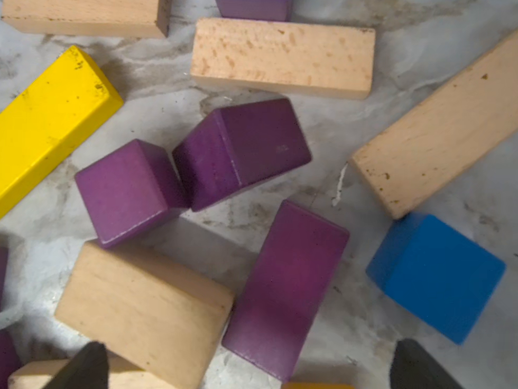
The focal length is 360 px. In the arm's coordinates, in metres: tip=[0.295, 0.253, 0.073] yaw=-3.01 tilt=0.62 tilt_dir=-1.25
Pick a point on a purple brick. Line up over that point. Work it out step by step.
Purple brick: pixel (278, 303)
Spot straight below the gripper: (268, 317)
Error right in the image ≈ 0.004 m
Error up in the image ≈ 0.006 m
Image right, in the arm's axes = (cos(yaw), sin(yaw)) = (cos(-3.01), sin(-3.01)) = (-0.991, -0.131)
Image up, in the arm's axes = (-sin(yaw), cos(yaw)) = (0.131, -0.991)
Move = error right × image right + error up × image up = 0.004 × (-0.991, -0.131) + 0.006 × (0.131, -0.991) = (-0.003, -0.006) m
New position = tip + move = (0.295, 0.253) + (-0.003, -0.006) = (0.292, 0.247) m
Distance to move = √((-0.003)² + (-0.006)²) = 0.007 m
Lined up before moving (within 0.02 m)? 0.007 < 0.02, so yes
